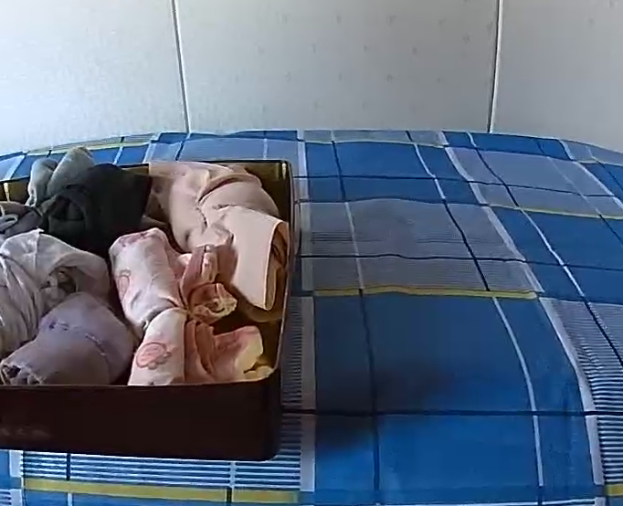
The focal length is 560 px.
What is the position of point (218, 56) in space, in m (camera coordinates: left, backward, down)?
(0.101, -0.639, -0.240)

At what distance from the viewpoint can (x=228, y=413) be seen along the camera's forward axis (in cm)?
24.1

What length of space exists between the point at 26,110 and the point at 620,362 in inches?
27.53

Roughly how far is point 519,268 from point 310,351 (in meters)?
0.193

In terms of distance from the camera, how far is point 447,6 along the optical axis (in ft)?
2.018

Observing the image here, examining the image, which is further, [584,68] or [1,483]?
[584,68]

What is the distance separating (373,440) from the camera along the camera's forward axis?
11.13 inches

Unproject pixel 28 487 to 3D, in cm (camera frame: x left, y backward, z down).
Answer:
(16.3, -27.3, 13.1)

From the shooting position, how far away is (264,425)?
0.247m

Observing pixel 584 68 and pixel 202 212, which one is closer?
pixel 202 212

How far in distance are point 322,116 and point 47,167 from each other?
0.361 meters

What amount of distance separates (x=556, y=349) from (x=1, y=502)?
14.41 inches

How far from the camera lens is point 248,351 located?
0.936ft

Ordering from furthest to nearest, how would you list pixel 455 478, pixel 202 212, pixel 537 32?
pixel 537 32
pixel 202 212
pixel 455 478

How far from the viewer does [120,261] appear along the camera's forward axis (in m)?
0.340

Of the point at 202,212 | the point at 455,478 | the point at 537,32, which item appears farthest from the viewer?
the point at 537,32

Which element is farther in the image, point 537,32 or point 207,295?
point 537,32

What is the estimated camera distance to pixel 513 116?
682mm

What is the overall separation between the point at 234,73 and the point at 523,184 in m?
0.350

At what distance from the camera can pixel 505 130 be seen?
0.693 meters

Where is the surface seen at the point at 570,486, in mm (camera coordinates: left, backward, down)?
(-148, -267, 118)

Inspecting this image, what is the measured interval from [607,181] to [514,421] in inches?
17.07

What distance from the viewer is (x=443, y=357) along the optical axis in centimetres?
33.3
